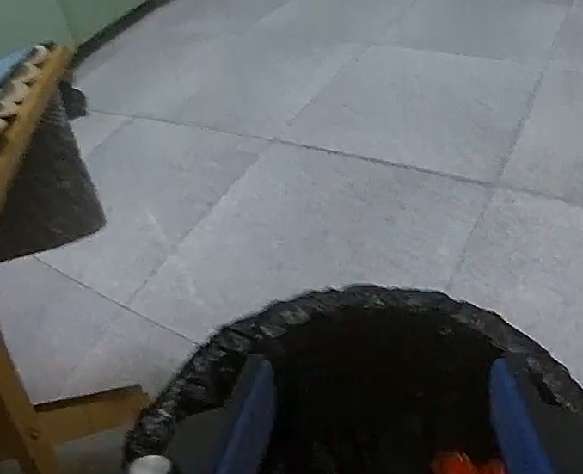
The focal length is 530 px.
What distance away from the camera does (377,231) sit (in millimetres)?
882

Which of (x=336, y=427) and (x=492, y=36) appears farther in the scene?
(x=492, y=36)

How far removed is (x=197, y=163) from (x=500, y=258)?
67.9cm

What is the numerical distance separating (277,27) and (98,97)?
614 mm

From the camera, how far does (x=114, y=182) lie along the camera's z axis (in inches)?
46.22

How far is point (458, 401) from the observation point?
399 mm

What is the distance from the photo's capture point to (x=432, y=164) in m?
0.975

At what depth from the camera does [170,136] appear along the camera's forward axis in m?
1.266

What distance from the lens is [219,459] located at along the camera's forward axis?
0.086m

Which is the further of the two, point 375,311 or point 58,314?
point 58,314

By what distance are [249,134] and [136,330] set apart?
0.539 metres

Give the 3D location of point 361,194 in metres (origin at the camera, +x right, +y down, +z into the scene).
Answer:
(0.128, -0.077, 0.959)

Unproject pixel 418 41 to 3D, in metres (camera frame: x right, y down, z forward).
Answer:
(0.339, -0.543, 1.363)

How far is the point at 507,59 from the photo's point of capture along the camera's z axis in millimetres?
1208

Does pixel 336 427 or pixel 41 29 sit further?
pixel 41 29

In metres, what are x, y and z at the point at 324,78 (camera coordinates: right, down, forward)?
(0.077, -0.403, 1.308)

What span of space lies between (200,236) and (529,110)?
28.98 inches

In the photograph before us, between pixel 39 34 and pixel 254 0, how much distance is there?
0.833 m

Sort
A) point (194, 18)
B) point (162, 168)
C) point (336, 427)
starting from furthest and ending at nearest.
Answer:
1. point (194, 18)
2. point (162, 168)
3. point (336, 427)

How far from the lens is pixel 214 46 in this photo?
161.6cm

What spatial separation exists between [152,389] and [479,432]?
0.515m

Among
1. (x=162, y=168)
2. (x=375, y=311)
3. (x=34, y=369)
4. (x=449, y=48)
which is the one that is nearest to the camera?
(x=375, y=311)

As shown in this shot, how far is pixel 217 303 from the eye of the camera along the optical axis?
0.848 m
